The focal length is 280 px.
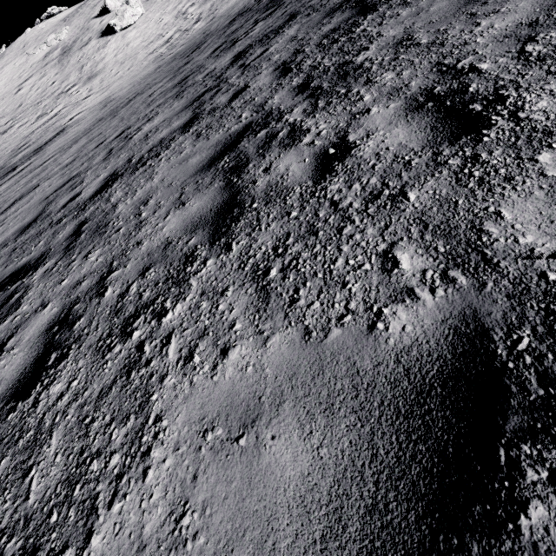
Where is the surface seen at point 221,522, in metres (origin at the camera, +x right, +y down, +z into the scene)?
(-0.24, 1.04, 1.18)

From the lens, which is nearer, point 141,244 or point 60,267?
point 141,244

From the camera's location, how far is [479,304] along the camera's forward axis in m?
1.30

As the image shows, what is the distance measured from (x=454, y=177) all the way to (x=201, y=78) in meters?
9.32

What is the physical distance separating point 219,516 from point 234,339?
85cm

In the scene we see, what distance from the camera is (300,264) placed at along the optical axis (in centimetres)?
194

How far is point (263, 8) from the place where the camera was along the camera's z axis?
13.0 meters

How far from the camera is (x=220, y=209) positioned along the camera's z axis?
2.90 meters

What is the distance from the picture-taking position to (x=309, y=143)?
3004 millimetres

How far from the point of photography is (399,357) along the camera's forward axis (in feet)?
4.28

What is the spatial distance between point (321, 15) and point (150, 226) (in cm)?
730

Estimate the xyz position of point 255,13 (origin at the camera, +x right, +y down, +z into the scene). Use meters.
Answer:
(-1.04, -12.41, 13.05)

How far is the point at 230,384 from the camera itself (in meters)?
1.57

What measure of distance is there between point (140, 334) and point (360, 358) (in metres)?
1.68

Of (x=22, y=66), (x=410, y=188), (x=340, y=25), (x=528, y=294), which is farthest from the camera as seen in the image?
(x=22, y=66)

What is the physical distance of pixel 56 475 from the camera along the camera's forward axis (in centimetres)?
167

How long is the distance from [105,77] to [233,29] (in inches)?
676

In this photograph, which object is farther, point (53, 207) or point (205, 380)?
point (53, 207)

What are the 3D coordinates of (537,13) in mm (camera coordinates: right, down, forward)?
(2532, -2583, 2715)

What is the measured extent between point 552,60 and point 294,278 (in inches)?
105

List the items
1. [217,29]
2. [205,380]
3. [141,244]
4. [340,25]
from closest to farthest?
1. [205,380]
2. [141,244]
3. [340,25]
4. [217,29]

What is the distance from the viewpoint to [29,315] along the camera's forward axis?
3168 mm

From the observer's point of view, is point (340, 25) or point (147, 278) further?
point (340, 25)
